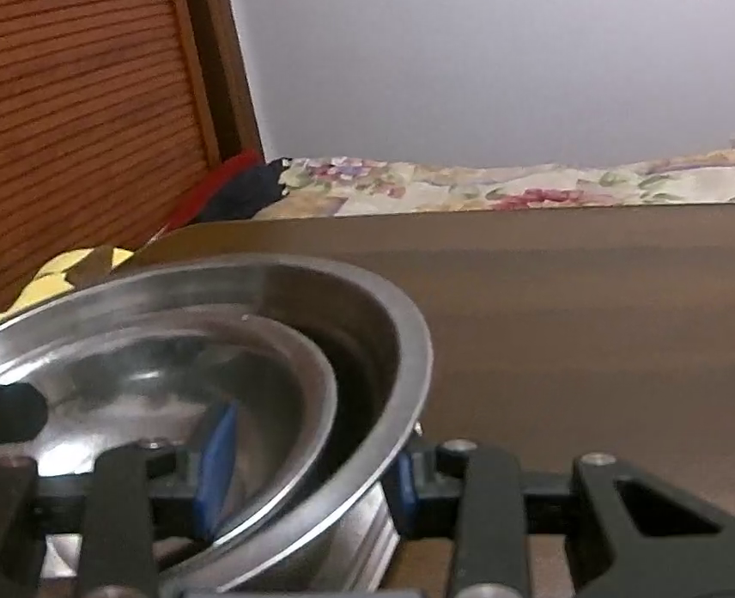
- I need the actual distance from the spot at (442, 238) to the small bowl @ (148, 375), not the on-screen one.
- Best guess: 11.5 inches.
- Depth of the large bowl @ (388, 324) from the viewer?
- Depth: 6.3 inches.
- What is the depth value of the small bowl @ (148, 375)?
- 7.8 inches.
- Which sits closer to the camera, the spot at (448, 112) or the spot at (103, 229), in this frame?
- Going with the spot at (103, 229).
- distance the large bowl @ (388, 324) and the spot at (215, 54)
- Around 53.2 inches, point to point.
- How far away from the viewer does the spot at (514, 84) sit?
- Around 82.0 inches.
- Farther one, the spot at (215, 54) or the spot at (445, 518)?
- The spot at (215, 54) is deeper.
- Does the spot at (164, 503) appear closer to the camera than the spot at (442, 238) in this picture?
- yes
